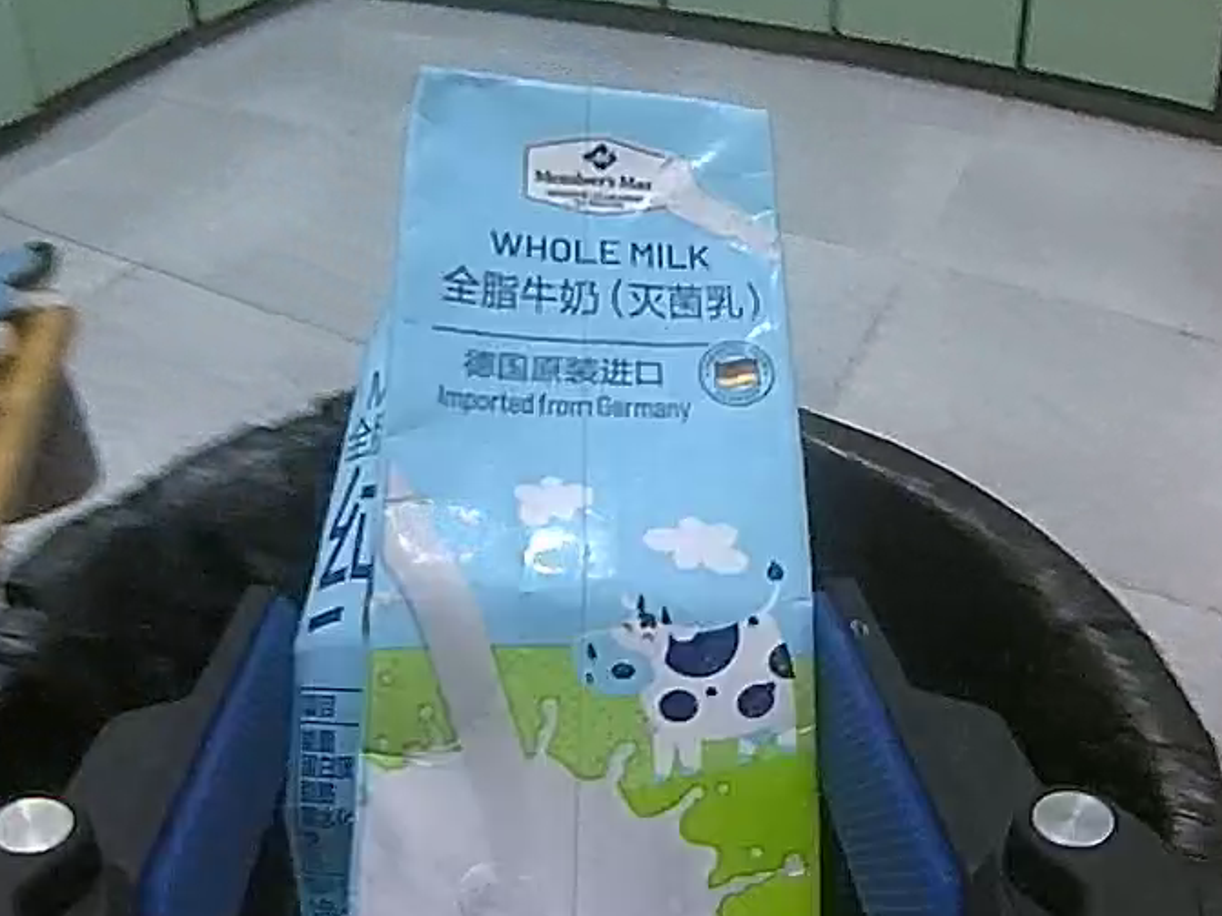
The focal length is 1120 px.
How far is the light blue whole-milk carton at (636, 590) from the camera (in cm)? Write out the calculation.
True size: about 5.4 cm
Edges: (310, 590), (814, 590)
Apparent size = 814 - 310 = 504 px
Depth = focal length * true size / apparent size = 1120 * 5.4 / 504 = 12.0 cm
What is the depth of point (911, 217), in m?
1.550
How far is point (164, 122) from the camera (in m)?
2.019
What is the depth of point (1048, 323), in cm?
130.9
